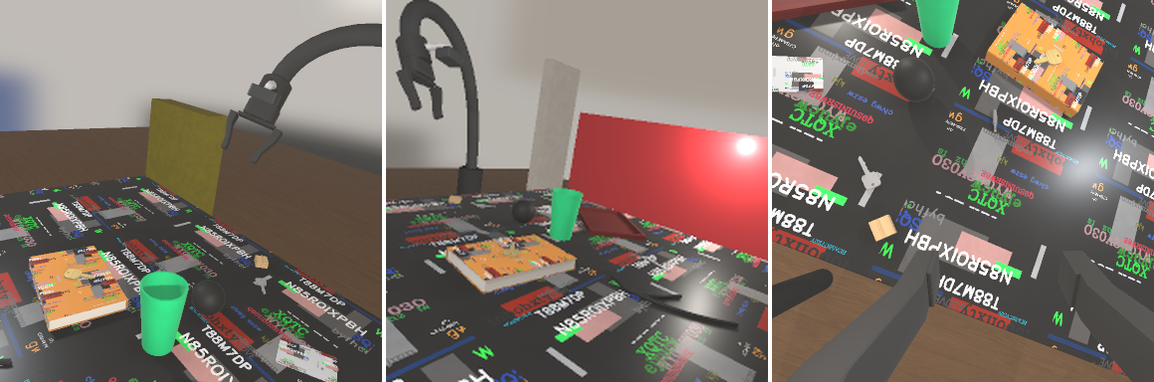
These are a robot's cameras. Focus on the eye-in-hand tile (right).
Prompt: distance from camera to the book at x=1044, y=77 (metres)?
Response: around 0.366 metres

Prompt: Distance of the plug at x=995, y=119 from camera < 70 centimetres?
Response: yes

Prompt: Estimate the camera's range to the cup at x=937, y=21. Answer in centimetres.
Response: around 32.0 centimetres

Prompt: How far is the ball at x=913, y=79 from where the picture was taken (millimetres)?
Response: around 303 millimetres

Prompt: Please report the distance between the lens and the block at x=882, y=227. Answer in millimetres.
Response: around 305 millimetres

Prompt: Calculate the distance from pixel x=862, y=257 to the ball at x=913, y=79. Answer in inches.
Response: around 9.5 inches

